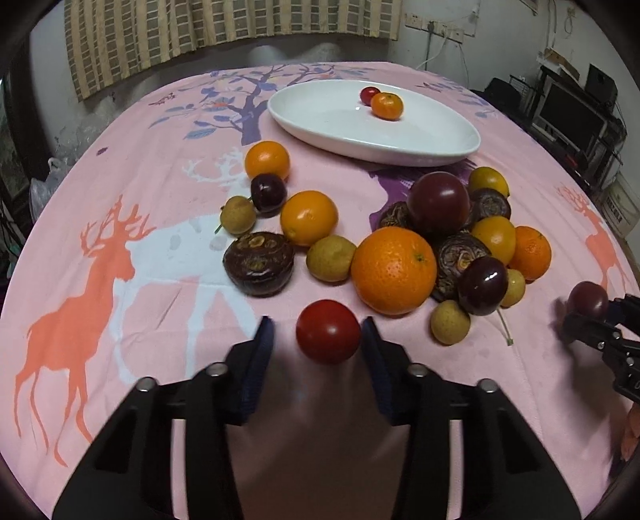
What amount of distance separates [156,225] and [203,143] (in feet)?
0.436

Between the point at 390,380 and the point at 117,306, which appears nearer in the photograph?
the point at 390,380

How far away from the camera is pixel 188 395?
0.201ft

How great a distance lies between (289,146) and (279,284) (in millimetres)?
162

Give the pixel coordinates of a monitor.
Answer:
(572,116)

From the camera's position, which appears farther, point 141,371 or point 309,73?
point 309,73

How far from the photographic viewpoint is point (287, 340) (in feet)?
0.400

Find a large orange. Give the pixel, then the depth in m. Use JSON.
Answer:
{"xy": [394, 270], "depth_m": 0.108}

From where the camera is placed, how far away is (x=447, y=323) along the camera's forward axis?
0.110 m

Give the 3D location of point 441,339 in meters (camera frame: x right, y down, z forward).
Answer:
(0.066, 0.041, 0.115)

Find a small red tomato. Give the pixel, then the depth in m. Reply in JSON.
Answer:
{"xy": [328, 331], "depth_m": 0.103}

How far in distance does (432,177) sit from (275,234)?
97 millimetres

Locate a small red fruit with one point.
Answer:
[368, 95]

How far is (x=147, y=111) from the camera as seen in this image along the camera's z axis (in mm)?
336

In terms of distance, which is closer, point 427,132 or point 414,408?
point 414,408

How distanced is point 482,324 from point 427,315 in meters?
0.040

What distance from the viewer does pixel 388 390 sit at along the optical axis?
0.072 meters

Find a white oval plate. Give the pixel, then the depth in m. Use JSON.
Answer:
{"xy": [320, 119], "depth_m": 0.262}

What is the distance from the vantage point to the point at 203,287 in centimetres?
13.9

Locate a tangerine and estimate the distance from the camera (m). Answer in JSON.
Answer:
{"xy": [387, 105], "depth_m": 0.256}

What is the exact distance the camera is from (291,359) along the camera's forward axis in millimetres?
116

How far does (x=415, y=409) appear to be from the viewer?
0.061 metres

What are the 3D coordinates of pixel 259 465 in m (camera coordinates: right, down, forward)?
(-0.026, 0.093, 0.082)
